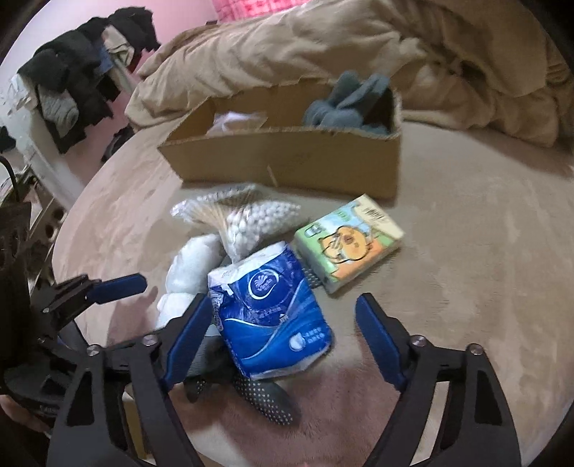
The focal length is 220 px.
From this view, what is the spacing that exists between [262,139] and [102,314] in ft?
0.868

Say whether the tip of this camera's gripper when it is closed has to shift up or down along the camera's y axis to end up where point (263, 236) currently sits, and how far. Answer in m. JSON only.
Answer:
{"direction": "up", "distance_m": 0.036}

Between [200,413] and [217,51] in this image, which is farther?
[217,51]

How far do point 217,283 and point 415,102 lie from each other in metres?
0.346

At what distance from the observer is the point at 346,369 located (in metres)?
0.118

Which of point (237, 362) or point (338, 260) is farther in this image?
point (338, 260)

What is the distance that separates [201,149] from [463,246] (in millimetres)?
255

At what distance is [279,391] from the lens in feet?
0.382

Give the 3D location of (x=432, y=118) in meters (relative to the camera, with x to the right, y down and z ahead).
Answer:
(0.221, -0.175, 0.239)

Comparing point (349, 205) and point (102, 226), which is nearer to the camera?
point (349, 205)

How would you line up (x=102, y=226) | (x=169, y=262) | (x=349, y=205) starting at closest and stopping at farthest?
(x=349, y=205)
(x=169, y=262)
(x=102, y=226)

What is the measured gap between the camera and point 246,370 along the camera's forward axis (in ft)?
0.352

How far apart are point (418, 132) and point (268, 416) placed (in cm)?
34.5

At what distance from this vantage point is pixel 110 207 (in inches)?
12.01

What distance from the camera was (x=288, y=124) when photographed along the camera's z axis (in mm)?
270

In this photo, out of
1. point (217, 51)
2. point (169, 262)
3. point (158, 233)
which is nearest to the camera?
point (169, 262)

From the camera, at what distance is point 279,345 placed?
0.112m

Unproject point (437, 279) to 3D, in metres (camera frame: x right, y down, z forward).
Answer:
(0.112, 0.032, 0.131)

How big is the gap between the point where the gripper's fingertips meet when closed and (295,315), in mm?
14

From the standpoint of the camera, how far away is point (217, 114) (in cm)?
26.1

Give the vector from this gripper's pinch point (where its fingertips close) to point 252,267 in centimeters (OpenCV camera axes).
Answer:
(-2.0, -1.7, 0.0)

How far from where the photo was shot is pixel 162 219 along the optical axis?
23.6 centimetres

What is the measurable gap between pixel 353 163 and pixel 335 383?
156 millimetres

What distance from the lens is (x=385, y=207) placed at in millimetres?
177

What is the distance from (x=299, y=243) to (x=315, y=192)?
0.232 feet

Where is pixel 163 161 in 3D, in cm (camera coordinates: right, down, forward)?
(-21.5, -13.1, 33.6)

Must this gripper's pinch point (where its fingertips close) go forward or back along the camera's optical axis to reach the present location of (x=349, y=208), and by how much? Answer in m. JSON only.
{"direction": "forward", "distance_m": 0.023}
